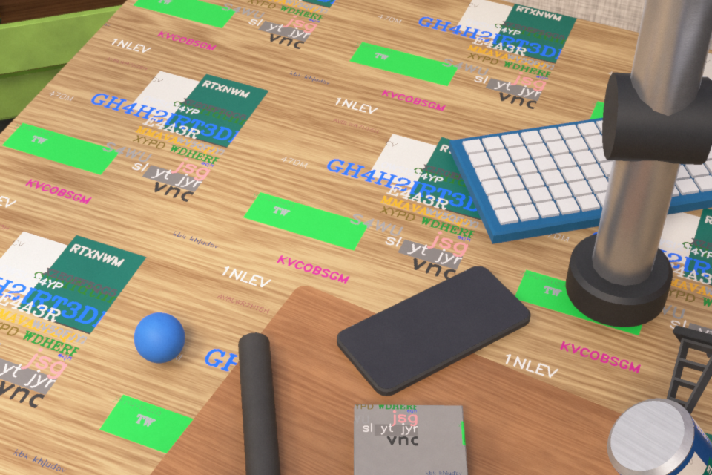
what depth is the phone at (432,329) at
(Unit: millimeters)
1001 mm.
How far off is the ball at (159,338) from whoever took this picture? (Unit: millimeters)
955 mm.
Is the spot at (565,137) more remote from the camera than the spot at (489,322)?
Yes.
what is distance between the phone at (432,329) and the spot at (678,74)
(Unit: millimeters)
285 mm.
In terms of depth, which comes first from the camera: the spot at (482,168) or the spot at (678,74)?
The spot at (678,74).
